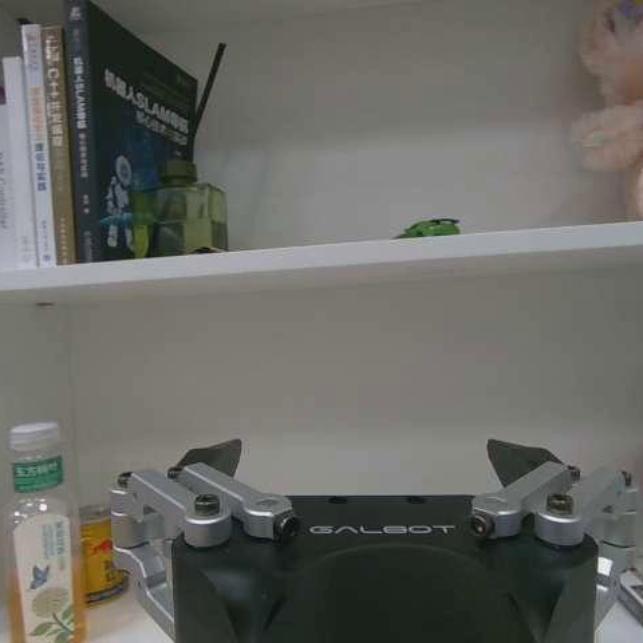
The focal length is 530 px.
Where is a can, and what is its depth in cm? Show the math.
Position in the image: (105, 583)
Edge pixels: (101, 506), (107, 601)
Size in the image = √((107 - 101)² + (601 - 506)²) = 95 px
Physical size ≈ 9.7 cm
Depth = focal length × physical size / size in the image = 530 × 9.7 / 95 = 54.1 cm
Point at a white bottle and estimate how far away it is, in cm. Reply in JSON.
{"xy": [43, 528], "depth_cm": 46.4}
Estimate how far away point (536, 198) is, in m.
0.628
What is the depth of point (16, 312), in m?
0.607
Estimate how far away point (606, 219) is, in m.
0.619
